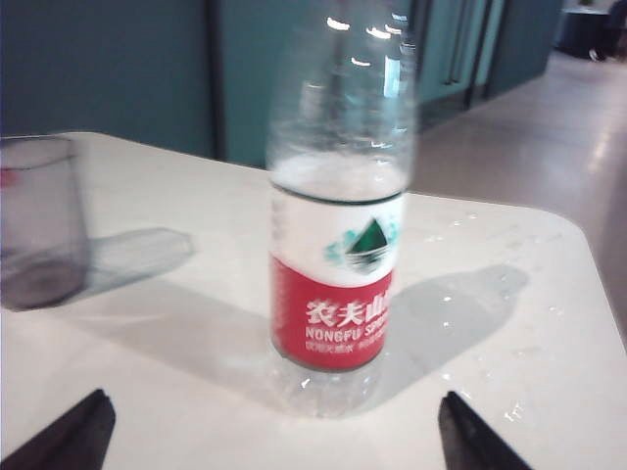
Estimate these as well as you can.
distance camera point (241, 440)
Reply in plain English.
0.223 m from the camera.

How far does point (344, 81) sit from point (96, 318)? Reply in plain English.
About 0.236 m apart.

How far away does point (267, 58) sit from the point where this was shot? Reply in plain English.
Roughly 1.999 m from the viewpoint.

What's the distance to point (259, 433) from the camera position? Reply in plain English.
Around 0.227 m.

which one closer to camera, point (96, 318) or point (94, 48)? Reply in plain English.
Point (96, 318) is closer to the camera.

Do you think point (344, 81) or point (505, 376) is closer to the camera? Reply in plain English.
Point (344, 81) is in front.

